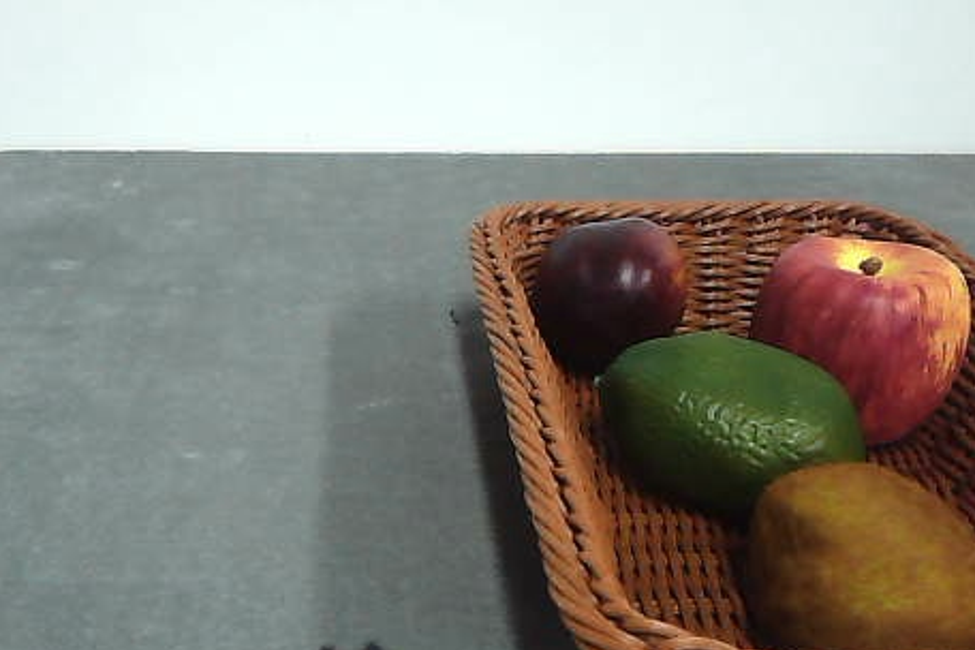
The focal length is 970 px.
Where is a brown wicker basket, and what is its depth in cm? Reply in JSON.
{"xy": [642, 567], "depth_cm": 30.2}
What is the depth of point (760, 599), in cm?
26.8
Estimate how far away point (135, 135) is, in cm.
69.4
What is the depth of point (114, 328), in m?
0.464
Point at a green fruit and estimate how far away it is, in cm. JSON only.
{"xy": [713, 413], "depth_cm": 30.2}
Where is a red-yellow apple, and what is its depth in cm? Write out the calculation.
Location: (875, 311)
Endpoints: (791, 246), (948, 386)
Apparent size = √((948 − 791)² + (386 − 246)²) = 210 px
True size ≈ 7.0 cm
Depth = focal length × true size / apparent size = 970 × 7.0 / 210 = 32.3 cm
